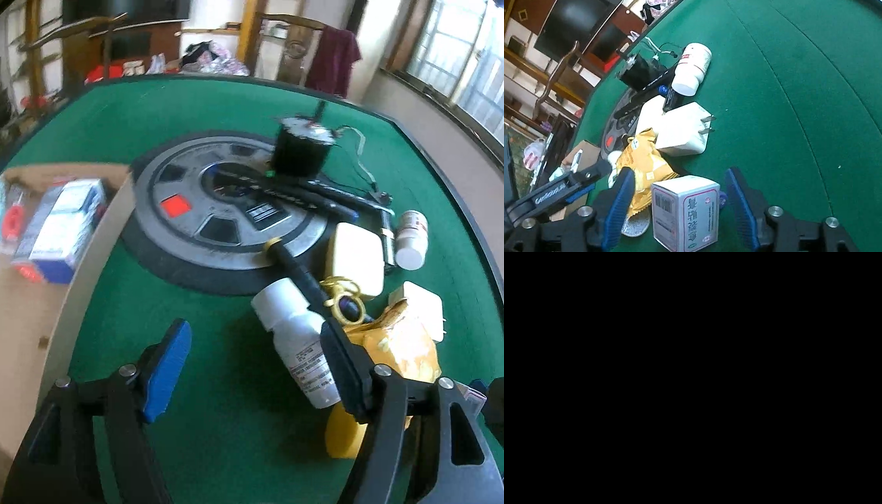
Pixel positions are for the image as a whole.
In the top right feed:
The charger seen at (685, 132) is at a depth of 174 mm.
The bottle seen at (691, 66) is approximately 35 mm in width.
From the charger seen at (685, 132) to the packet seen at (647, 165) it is 43 mm.
